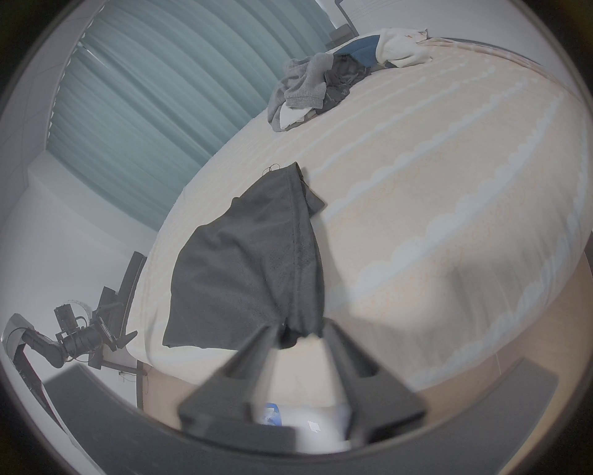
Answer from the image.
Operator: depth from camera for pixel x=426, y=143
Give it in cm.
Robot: 12.0 centimeters.
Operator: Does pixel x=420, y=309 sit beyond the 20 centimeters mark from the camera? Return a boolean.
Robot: False
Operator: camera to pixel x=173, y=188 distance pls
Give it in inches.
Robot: The camera is 63.5 inches from pixel x=173, y=188.
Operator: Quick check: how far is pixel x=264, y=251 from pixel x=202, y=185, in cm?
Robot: That's roughly 70.5 centimeters.
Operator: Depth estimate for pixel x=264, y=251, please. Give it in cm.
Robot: I'd say 17.7 centimeters.
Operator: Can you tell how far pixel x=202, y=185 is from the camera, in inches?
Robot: 26.8 inches or so.
